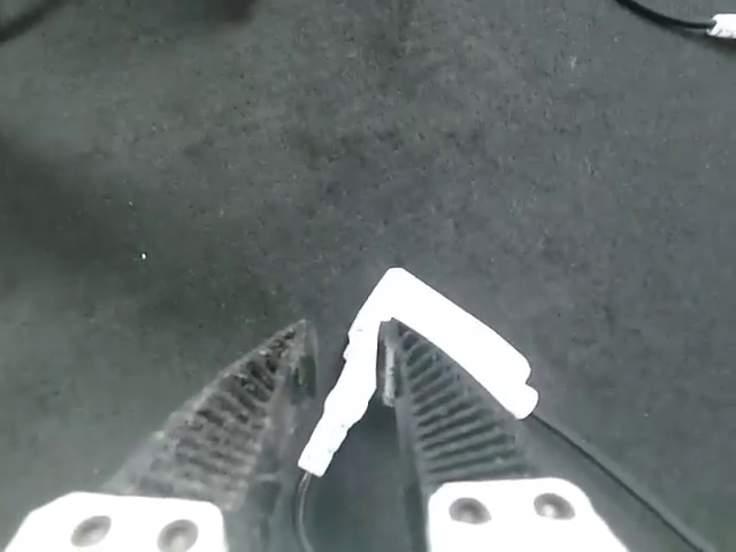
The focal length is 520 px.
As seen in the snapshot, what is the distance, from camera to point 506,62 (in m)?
0.223

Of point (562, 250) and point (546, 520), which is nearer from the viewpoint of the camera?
point (546, 520)

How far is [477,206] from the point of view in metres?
0.197

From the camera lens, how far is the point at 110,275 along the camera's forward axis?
0.534ft

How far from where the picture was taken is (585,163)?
0.213 m

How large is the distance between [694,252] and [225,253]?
0.181 metres

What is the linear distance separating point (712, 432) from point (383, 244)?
134 mm

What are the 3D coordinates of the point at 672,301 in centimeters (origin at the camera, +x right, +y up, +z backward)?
(11.8, -1.2, -20.0)

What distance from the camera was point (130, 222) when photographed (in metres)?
0.169

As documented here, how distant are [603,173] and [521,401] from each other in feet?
0.365

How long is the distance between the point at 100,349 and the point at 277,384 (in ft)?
0.251

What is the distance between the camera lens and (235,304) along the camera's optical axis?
167 mm

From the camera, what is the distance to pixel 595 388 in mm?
182

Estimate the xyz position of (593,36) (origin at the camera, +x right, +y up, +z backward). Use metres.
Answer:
(0.106, 0.106, -0.239)

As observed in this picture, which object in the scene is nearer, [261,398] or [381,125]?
[261,398]

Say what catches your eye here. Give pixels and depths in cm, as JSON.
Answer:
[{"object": "white plug", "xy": [451, 336], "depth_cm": 15.5}]

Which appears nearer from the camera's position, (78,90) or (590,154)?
(78,90)

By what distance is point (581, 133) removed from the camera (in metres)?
0.218
